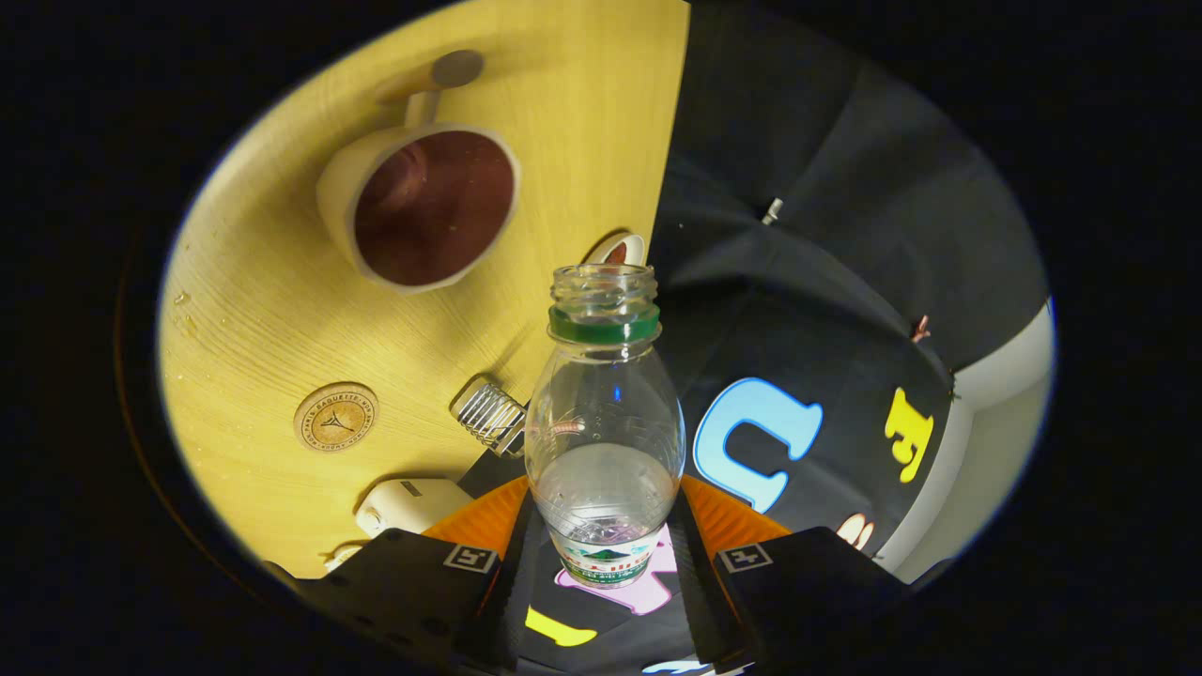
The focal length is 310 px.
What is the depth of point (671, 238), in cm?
87.8
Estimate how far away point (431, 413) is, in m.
0.346
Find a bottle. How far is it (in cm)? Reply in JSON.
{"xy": [603, 416], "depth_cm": 9.2}
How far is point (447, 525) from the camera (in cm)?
8.4
